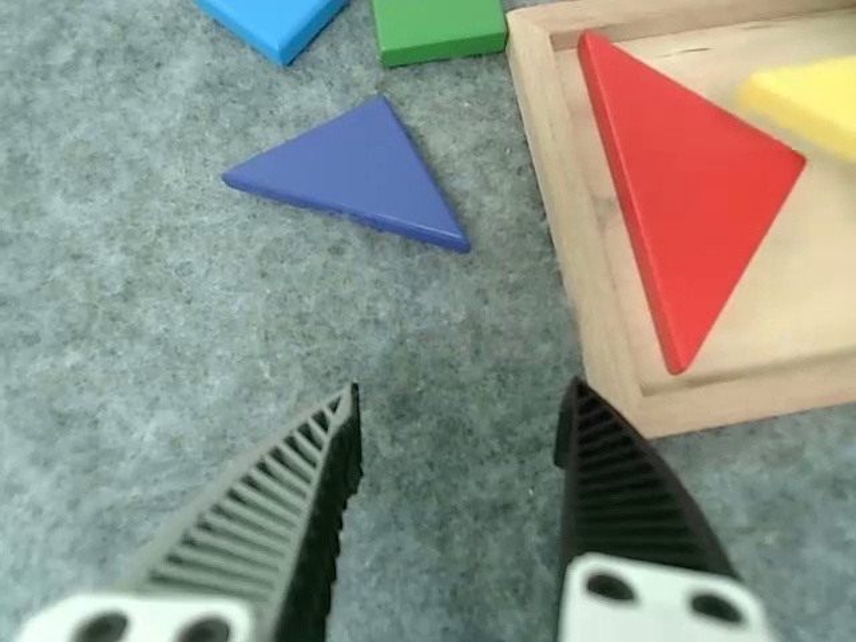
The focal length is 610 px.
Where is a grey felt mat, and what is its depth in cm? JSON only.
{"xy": [162, 348], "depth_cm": 12.3}
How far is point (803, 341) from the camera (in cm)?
12.3
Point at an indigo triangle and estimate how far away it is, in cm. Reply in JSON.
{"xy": [355, 175], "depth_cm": 12.8}
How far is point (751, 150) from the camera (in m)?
0.132
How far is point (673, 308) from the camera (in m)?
0.122
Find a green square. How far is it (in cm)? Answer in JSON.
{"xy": [435, 27], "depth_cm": 13.8}
